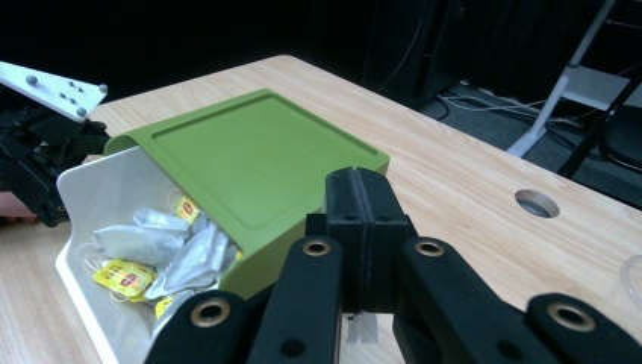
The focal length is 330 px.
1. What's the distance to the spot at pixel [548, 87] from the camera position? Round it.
Approx. 1.8 meters.
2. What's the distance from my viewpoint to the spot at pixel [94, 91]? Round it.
Approx. 0.3 meters.
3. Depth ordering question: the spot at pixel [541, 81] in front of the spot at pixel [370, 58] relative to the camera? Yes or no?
No.
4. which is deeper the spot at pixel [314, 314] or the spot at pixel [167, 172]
The spot at pixel [167, 172].
